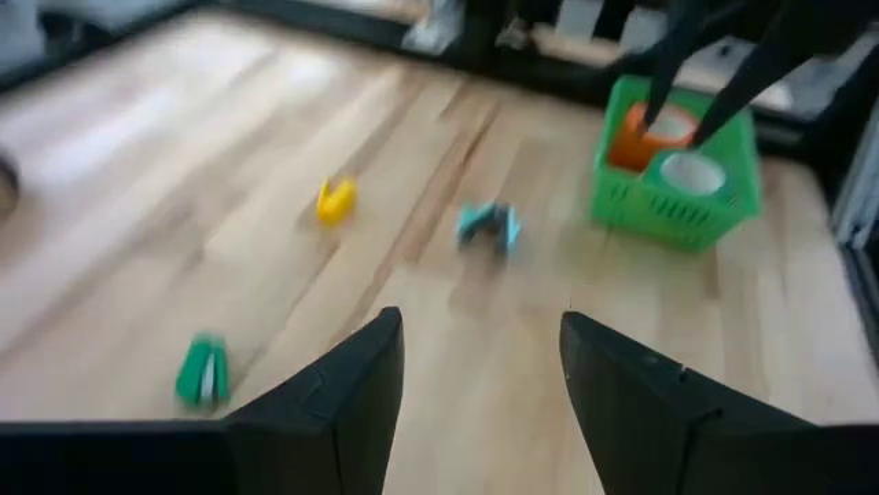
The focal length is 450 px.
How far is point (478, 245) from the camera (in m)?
0.332
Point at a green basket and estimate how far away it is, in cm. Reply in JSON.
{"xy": [657, 212], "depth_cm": 33.3}
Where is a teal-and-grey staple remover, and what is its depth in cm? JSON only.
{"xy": [489, 226], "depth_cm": 33.7}
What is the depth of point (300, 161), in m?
0.378
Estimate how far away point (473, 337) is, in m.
0.283
